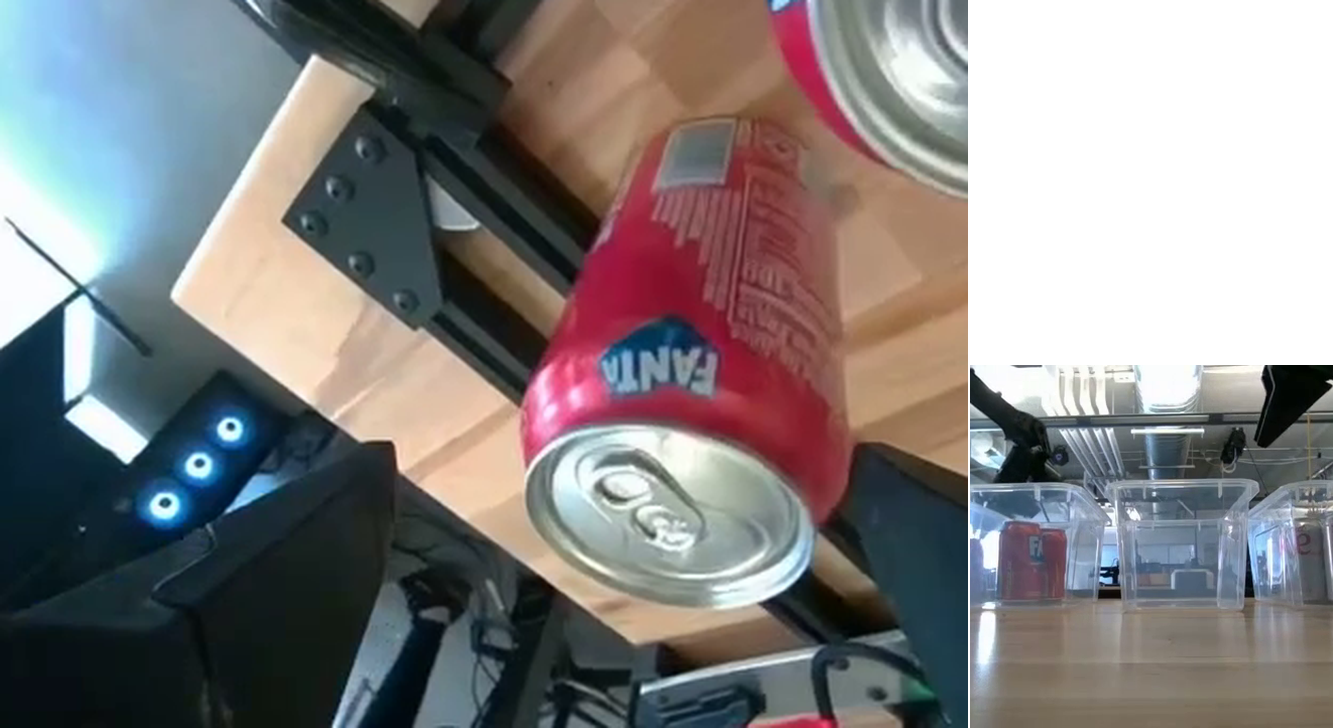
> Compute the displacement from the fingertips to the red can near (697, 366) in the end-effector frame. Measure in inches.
Right: 0.5 in, up: 0.6 in, forward: 0.4 in.
